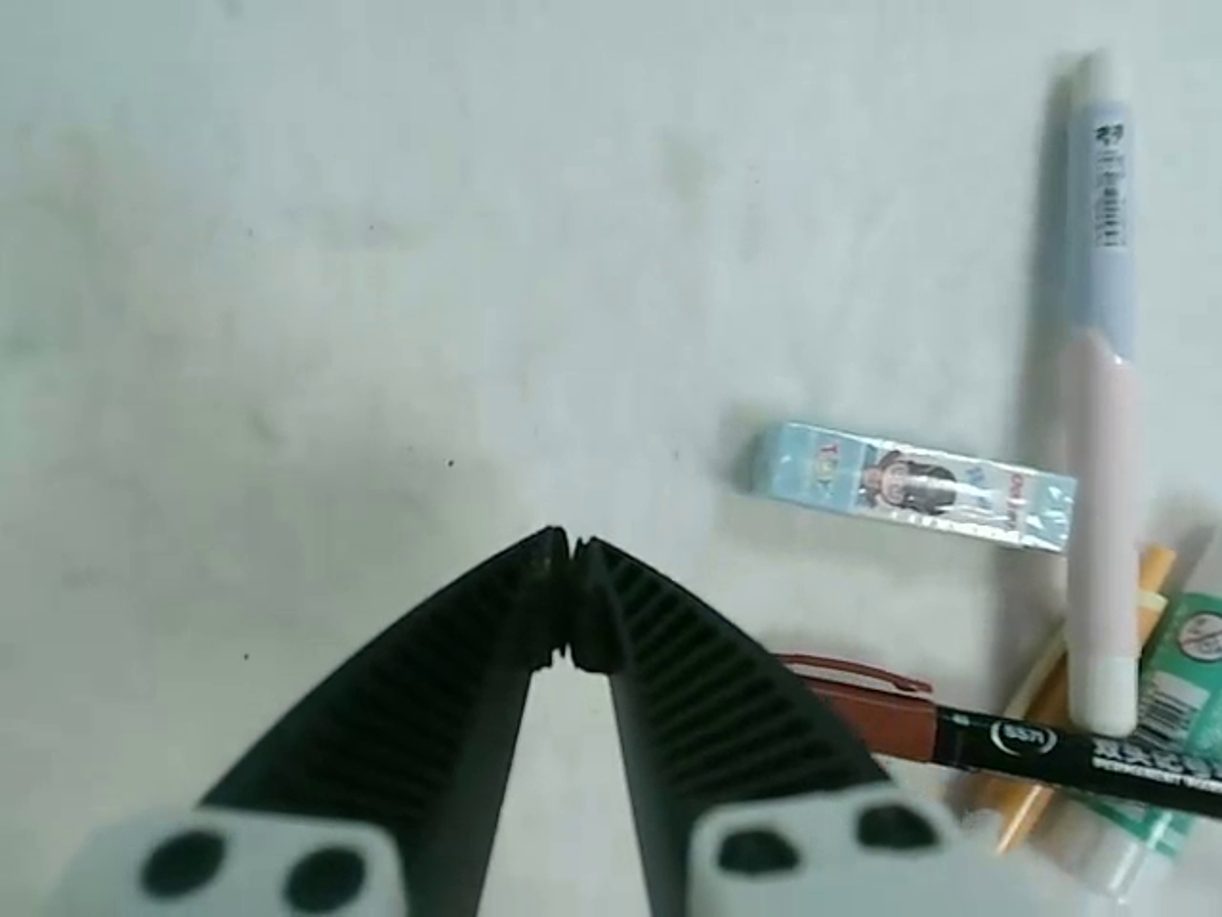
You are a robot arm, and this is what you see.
longest side of the pastel pen seen at (x=1100, y=400): 15 centimeters
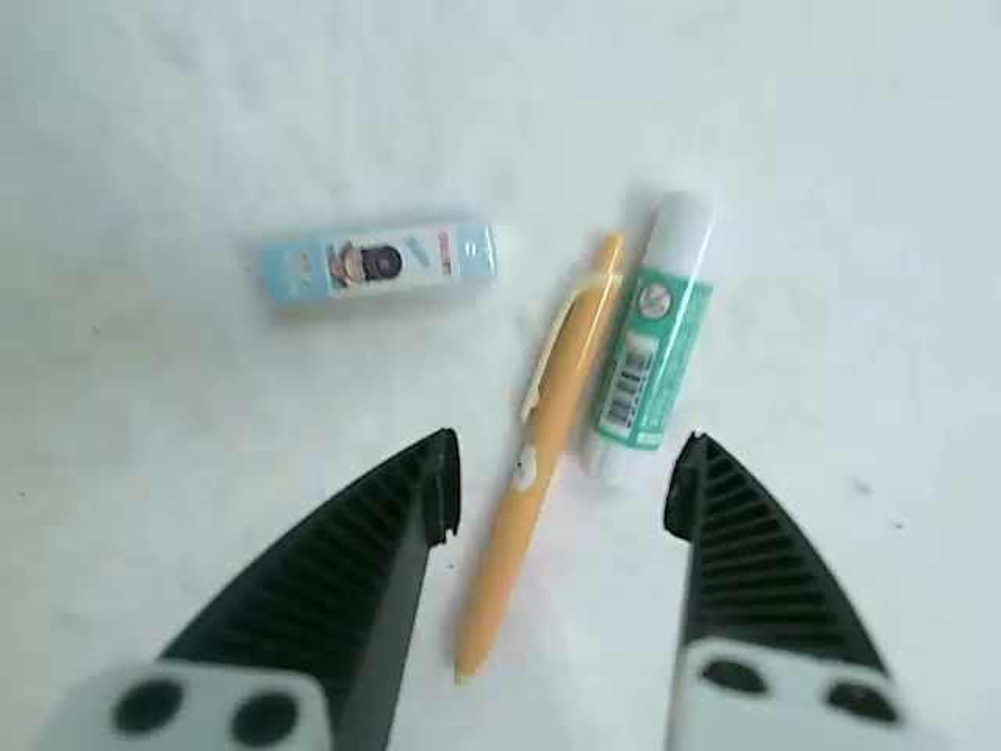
longest side of the green-and-white glue stick: 9 centimeters
